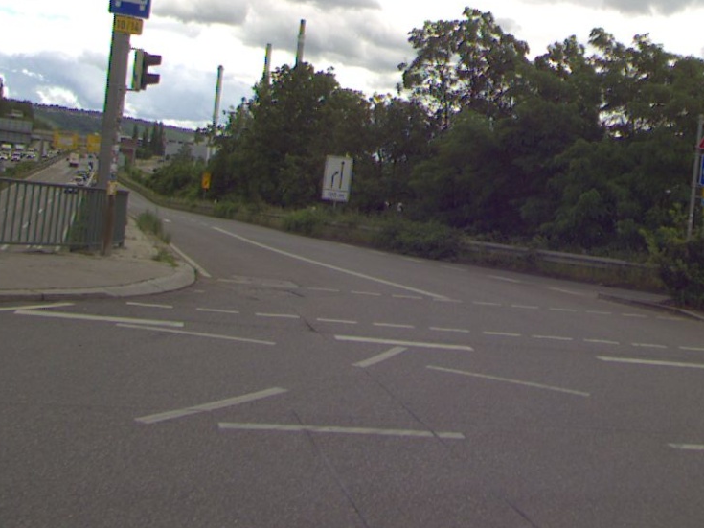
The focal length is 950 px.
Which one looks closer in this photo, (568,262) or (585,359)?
(585,359)

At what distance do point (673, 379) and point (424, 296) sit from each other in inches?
275

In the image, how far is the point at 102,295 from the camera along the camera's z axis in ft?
36.1

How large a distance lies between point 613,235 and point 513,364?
2178 centimetres

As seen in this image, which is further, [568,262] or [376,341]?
[568,262]

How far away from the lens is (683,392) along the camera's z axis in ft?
28.1

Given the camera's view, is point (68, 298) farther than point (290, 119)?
No

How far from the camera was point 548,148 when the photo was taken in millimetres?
33126

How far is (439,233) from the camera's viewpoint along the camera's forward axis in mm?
32349

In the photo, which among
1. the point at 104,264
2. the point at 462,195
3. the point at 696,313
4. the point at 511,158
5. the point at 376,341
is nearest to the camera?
the point at 376,341

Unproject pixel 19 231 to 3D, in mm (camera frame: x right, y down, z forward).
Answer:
(-4575, -464, 13935)

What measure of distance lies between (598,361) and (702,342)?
3783 mm

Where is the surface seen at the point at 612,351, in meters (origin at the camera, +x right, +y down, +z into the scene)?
(3.10, 1.00, 11.01)

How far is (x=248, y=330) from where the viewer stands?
9868mm

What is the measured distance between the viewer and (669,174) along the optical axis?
1134 inches

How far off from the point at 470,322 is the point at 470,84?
36897 millimetres

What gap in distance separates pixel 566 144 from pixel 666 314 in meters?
15.9

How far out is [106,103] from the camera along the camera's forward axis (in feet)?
57.2

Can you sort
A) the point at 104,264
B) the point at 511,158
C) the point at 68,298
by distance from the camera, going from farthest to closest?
the point at 511,158, the point at 104,264, the point at 68,298

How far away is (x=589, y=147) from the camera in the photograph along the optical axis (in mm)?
31651

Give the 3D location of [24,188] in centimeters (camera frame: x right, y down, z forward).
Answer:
(-451, -104, 1387)

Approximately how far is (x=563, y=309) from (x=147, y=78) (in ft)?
25.0

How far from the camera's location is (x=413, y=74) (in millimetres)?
48113
